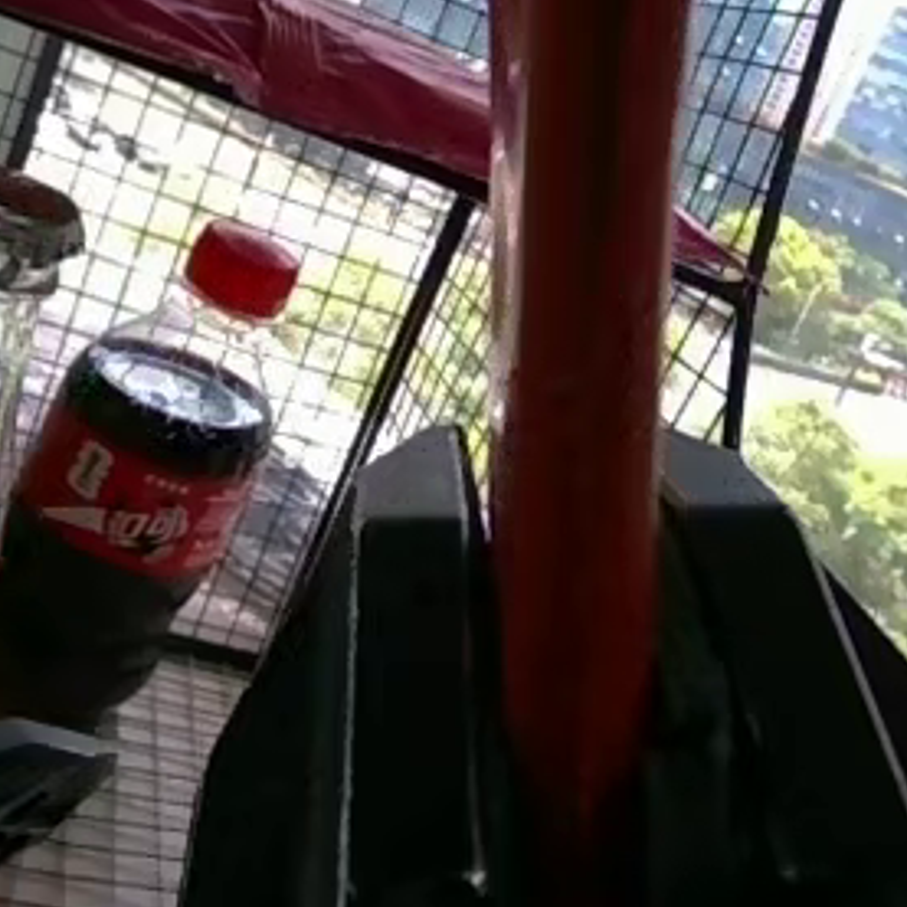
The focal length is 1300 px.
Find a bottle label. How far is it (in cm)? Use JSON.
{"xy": [152, 518], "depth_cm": 34.5}
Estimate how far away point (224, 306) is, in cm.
34.6
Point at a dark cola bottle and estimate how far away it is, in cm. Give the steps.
Position in the image: (152, 446)
Endpoints: (36, 438), (235, 524)
Apparent size = sqrt((235 - 36)**2 + (524 - 438)**2) = 217 px
True size ~ 5.8 cm
Depth = focal length * true size / apparent size = 1300 * 5.8 / 217 = 34.7 cm
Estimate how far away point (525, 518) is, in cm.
6.1
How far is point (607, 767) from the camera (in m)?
0.063
